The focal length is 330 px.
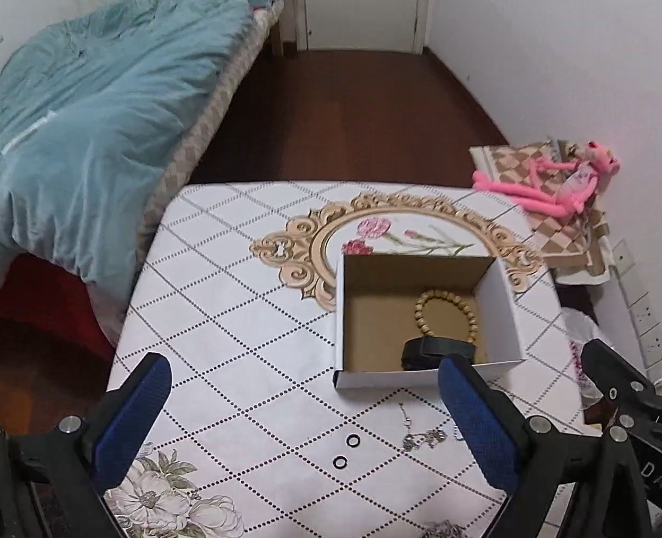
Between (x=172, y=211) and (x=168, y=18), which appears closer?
(x=172, y=211)

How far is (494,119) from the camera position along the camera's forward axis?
131.0 cm

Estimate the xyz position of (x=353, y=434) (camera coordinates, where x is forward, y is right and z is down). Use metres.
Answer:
(0.288, 0.025, 0.161)

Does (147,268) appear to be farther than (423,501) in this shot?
Yes

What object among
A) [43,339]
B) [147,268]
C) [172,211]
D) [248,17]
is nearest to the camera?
[147,268]

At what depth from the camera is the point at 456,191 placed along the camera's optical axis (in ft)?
1.581

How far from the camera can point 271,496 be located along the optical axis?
251 millimetres

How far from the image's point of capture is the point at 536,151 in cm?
86.5

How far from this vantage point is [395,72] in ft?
5.753

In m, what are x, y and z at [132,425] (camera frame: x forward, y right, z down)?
(0.074, -0.056, 0.047)

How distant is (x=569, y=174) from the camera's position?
75.6cm

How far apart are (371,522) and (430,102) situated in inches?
70.47

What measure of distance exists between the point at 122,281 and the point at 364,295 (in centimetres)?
30.9

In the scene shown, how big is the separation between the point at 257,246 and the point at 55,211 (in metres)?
0.275

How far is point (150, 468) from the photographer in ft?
0.826

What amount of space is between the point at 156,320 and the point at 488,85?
5.499 feet

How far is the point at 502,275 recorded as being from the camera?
1.022 ft

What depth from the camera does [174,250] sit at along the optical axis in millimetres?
407

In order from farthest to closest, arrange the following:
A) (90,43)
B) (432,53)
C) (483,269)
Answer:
1. (432,53)
2. (90,43)
3. (483,269)

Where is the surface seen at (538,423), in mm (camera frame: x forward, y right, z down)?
(69, 58, 42)

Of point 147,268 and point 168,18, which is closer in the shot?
point 147,268

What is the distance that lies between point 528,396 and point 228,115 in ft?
5.292

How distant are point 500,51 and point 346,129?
847 mm
